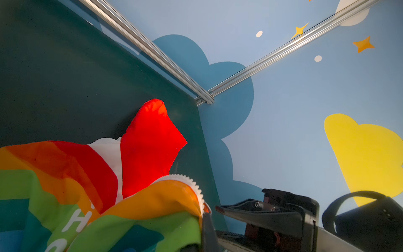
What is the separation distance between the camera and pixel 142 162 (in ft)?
1.046

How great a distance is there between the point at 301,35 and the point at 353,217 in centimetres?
64.4

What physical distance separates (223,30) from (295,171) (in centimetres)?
56.3

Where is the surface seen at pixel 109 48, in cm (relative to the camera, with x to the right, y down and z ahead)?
(-25.4, -23.4, 39.9)

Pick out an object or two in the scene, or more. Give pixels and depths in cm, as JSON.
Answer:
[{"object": "white lettering", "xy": [70, 223], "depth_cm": 19.2}]

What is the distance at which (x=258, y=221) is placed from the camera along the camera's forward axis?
0.473 ft

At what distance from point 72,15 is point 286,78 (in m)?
0.731

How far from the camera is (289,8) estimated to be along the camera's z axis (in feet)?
1.502

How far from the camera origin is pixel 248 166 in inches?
25.66

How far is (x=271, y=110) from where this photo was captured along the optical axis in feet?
2.050

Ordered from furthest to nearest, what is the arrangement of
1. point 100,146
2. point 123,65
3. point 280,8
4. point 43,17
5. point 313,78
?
point 313,78
point 280,8
point 123,65
point 43,17
point 100,146

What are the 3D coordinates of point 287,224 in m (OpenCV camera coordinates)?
(0.088, 0.080, 0.138)

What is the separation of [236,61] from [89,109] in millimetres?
570

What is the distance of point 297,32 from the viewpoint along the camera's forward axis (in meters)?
0.543

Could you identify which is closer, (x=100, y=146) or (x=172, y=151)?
(x=100, y=146)

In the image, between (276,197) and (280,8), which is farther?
(280,8)

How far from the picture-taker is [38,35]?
270mm

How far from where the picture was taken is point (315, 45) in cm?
56.3
